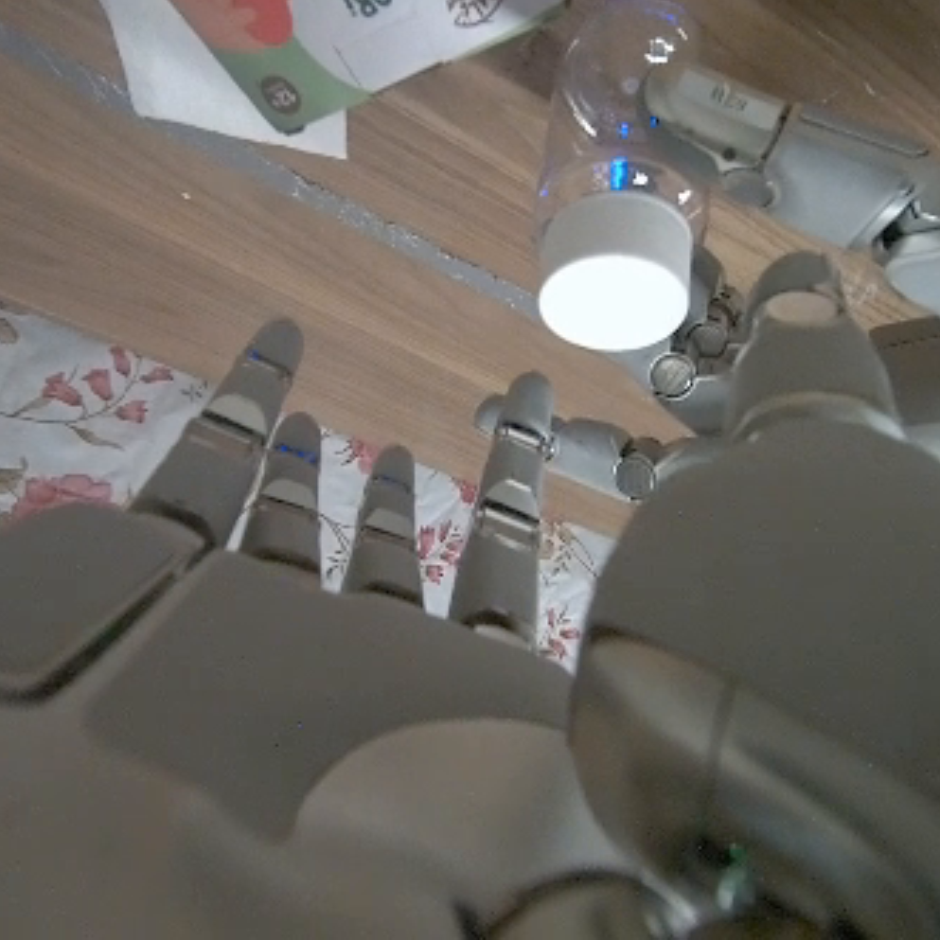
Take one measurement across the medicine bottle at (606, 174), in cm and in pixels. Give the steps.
Physical span ≈ 4.4 cm
Edges: (540, 174), (717, 174)
Span in pixels = 717 - 540 = 177 px
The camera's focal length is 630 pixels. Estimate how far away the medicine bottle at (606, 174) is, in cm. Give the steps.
Distance = focal length * physical span / span in pixels = 630 * 4.4 / 177 = 15.7 cm
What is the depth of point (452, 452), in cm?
59.1
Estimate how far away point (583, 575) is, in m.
0.698
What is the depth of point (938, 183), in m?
0.128
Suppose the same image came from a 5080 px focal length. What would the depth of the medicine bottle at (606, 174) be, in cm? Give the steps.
Distance = focal length * physical span / span in pixels = 5080 * 4.4 / 177 = 126.3 cm
